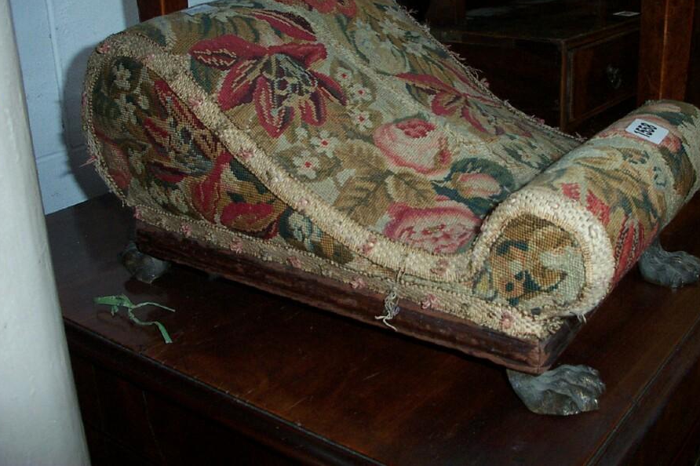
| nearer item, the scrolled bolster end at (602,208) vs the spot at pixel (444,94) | scrolled bolster end at (602,208) |
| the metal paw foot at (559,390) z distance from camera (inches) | 35.5 |
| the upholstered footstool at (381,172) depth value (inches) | 39.9 |
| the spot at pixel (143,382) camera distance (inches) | 38.5 |
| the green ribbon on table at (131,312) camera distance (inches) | 41.3 |
